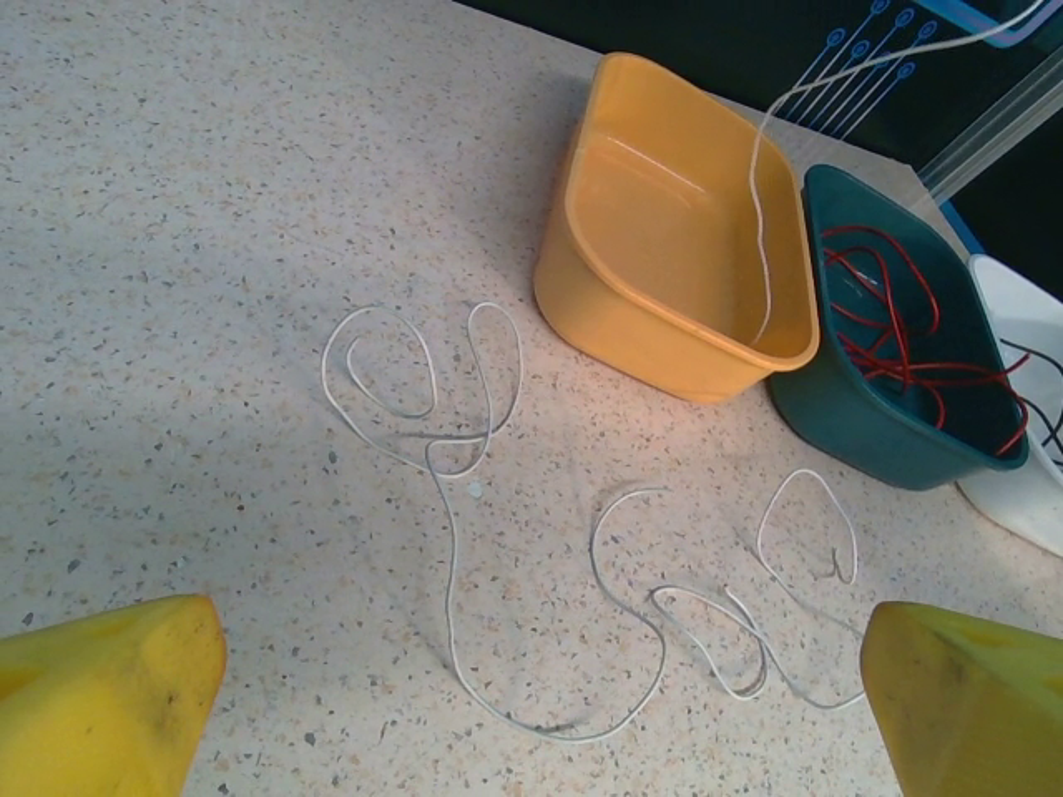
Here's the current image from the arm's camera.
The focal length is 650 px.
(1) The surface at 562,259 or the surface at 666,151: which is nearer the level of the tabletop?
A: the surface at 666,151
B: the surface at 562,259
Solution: A
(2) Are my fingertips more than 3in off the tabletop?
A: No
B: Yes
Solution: B
